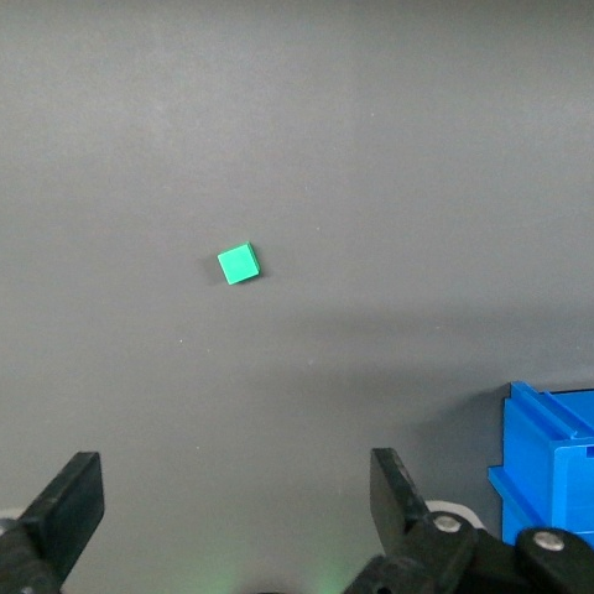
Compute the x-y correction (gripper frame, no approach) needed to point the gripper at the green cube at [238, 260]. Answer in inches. Go 0.9 inches left and 3.0 inches up.
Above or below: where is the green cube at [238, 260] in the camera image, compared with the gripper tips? The green cube at [238, 260] appears above the gripper tips in the camera image.
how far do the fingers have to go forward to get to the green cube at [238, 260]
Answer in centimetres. 37.6 centimetres or so.
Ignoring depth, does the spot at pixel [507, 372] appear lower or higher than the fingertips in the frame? The spot at pixel [507, 372] is higher in the frame.
